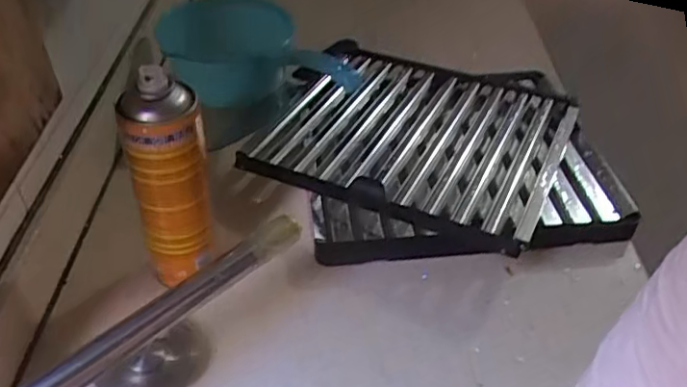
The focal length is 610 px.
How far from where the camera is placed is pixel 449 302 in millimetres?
594

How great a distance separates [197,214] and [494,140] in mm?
368

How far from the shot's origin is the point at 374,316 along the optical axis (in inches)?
22.95

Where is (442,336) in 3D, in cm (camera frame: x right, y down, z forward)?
(9.2, 13.3, 56.5)

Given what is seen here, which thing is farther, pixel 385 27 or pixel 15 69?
pixel 385 27

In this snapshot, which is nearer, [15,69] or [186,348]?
[15,69]

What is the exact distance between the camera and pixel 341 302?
59.3 cm

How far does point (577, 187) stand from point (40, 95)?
0.566 m

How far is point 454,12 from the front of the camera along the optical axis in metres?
1.329

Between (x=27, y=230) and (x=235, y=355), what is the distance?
22.2cm

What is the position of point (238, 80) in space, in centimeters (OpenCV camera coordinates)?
(-14.0, -15.0, 80.5)

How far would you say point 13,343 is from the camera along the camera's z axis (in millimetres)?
501

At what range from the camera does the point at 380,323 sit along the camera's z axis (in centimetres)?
57.6

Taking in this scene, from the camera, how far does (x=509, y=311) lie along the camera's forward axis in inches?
23.01

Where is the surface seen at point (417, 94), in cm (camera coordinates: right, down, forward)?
(9.7, -13.0, 79.7)

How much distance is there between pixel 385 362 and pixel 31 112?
364 mm

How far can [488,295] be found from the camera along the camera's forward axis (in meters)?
0.598

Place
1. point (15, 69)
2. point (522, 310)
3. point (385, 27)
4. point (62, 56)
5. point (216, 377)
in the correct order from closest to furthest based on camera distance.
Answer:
point (15, 69)
point (216, 377)
point (522, 310)
point (62, 56)
point (385, 27)

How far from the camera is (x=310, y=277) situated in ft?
2.008

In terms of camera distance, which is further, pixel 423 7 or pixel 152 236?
pixel 423 7

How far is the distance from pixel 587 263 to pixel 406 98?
0.307m

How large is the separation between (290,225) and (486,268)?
0.225 m

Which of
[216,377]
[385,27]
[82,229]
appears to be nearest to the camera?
[216,377]
